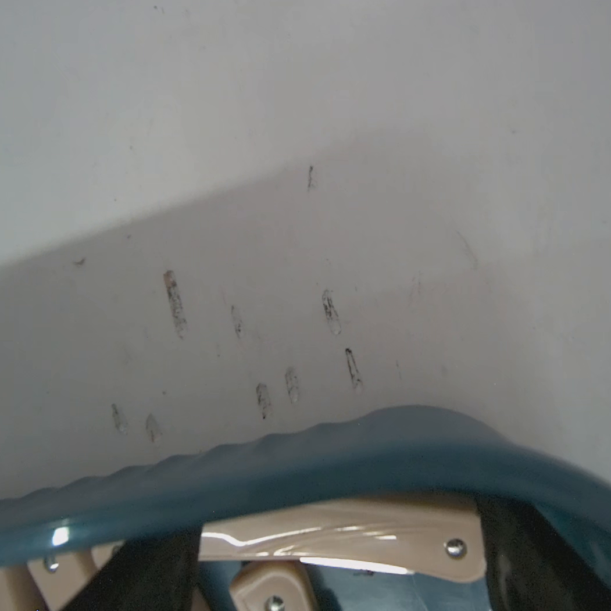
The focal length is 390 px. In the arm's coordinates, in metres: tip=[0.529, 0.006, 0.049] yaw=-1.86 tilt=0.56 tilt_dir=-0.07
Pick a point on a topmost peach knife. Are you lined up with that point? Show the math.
Topmost peach knife: pixel (339, 540)
Going straight down, the gripper lands at: (334, 453)
Offset right in the picture ≈ 0.002 m
Offset up in the picture ≈ -0.016 m
Picture right, in the arm's axes = (cos(yaw), sin(yaw)) = (cos(-1.86), sin(-1.86)) = (-0.285, -0.958)
Picture up, in the arm's axes = (-sin(yaw), cos(yaw)) = (0.958, -0.285)
Move = offset right · picture right + offset up · picture up = 0.002 · (-0.285, -0.958) + (-0.016) · (0.958, -0.285) = (-0.016, 0.003) m
Target = tip + move = (0.529, 0.006) + (-0.016, 0.003) = (0.513, 0.009) m
Distance to move = √((-0.016)² + 0.003²) = 0.016 m
Lined up (within 0.02 m)? 0.016 < 0.02, so yes
